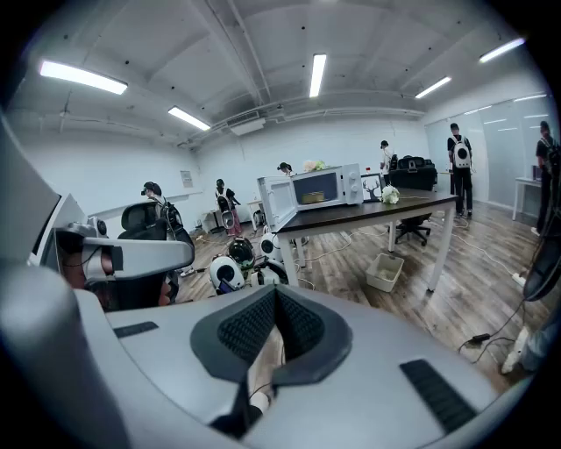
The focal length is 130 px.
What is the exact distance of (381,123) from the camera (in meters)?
2.88

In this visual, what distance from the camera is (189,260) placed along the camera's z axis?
0.12m

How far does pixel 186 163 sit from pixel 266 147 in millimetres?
2647

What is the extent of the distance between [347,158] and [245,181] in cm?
315.2

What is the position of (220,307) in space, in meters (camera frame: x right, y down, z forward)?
(-0.036, 0.052, 0.068)

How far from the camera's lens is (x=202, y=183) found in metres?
4.26

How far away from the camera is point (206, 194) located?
4326 millimetres

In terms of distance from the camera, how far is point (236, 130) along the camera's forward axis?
10.576 ft

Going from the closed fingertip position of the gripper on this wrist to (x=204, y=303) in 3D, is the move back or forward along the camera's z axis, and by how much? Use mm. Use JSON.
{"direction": "back", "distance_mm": 37}

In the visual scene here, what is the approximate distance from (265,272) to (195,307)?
0.99 meters

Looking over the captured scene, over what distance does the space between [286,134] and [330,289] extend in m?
3.98

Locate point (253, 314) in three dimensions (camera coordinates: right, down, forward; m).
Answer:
(-0.018, 0.064, 0.079)

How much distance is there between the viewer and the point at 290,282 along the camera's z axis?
79.2 cm

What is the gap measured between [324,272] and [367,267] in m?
0.47

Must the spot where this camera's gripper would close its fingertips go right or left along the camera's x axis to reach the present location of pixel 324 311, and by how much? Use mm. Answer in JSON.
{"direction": "right", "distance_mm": 32}

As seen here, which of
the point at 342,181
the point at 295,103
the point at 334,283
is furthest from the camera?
the point at 295,103

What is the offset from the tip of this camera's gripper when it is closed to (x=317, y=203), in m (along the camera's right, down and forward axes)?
(0.258, -0.176, 0.753)

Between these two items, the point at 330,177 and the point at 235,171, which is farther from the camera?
the point at 235,171

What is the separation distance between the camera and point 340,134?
324.1 cm

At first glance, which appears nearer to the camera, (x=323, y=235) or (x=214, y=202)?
(x=323, y=235)

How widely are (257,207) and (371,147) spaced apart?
149.98 inches

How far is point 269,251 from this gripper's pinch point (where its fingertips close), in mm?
1668

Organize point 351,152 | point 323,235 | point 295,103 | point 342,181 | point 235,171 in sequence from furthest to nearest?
point 235,171, point 351,152, point 295,103, point 323,235, point 342,181

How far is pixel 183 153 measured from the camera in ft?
11.27

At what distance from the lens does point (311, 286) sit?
120.7 cm

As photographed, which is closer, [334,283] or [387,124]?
[334,283]

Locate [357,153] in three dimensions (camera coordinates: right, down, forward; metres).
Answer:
(2.250, -1.995, 3.304)
